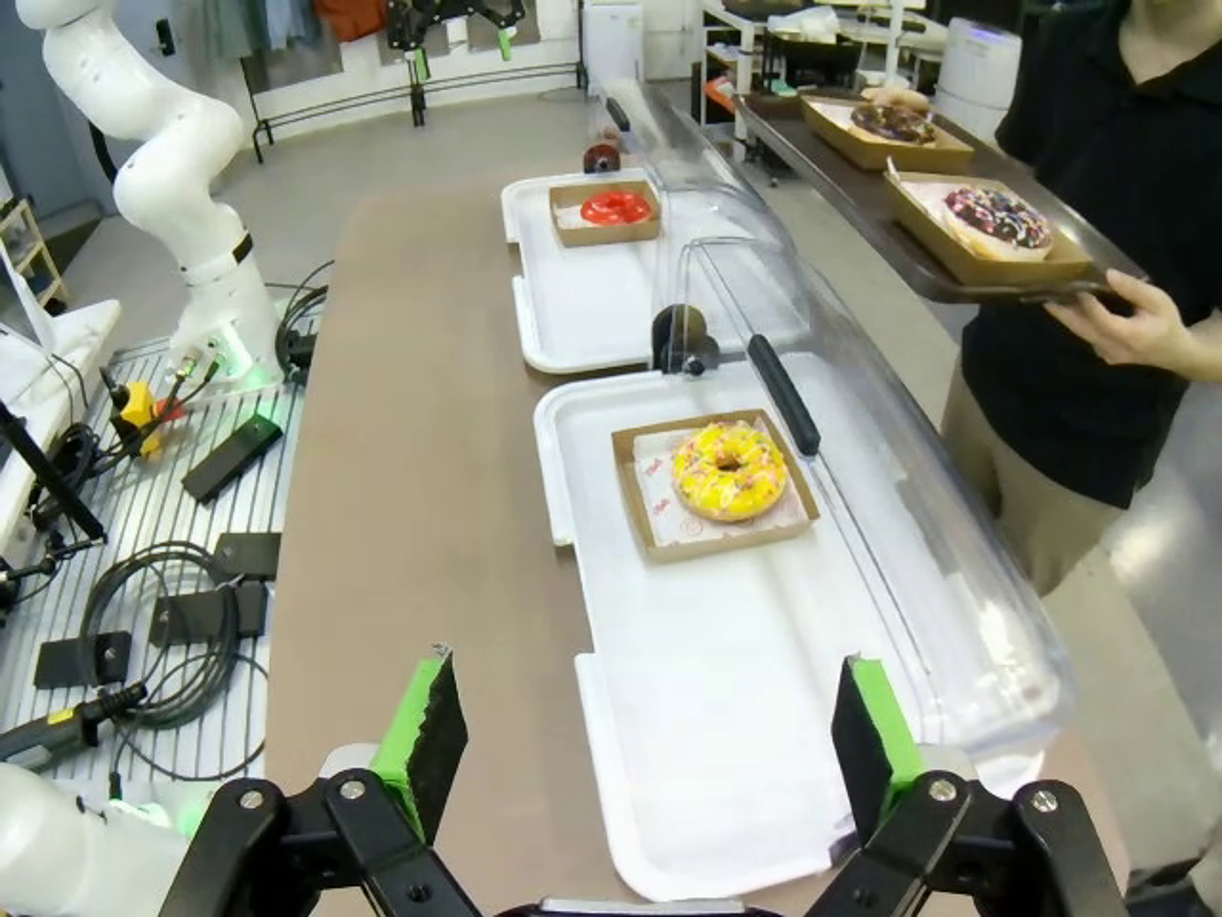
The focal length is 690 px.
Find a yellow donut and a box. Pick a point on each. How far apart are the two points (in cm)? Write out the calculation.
Yellow donut: pixel (732, 476), depth ≈ 55.5 cm
Box: pixel (749, 533), depth ≈ 52.9 cm
Difference in the image plane ≈ 4.5 cm
Depth difference = 55.5 - 52.9 = 2.6 cm
Total distance = √(difference in the image plane² + depth difference²) = √(4.5² + 2.6²) = 5.2 cm
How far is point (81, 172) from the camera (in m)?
3.112
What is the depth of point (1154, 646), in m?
1.315
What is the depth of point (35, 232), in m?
2.306
